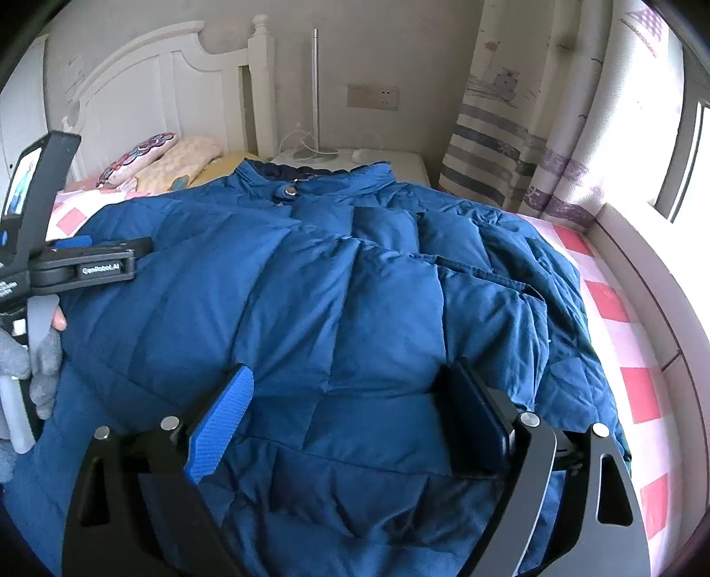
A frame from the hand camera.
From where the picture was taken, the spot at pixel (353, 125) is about 33.4 inches away.
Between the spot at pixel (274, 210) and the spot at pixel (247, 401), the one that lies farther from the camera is the spot at pixel (274, 210).
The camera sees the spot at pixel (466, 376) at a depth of 3.7 inches.
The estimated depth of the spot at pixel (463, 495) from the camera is 2.9 inches.
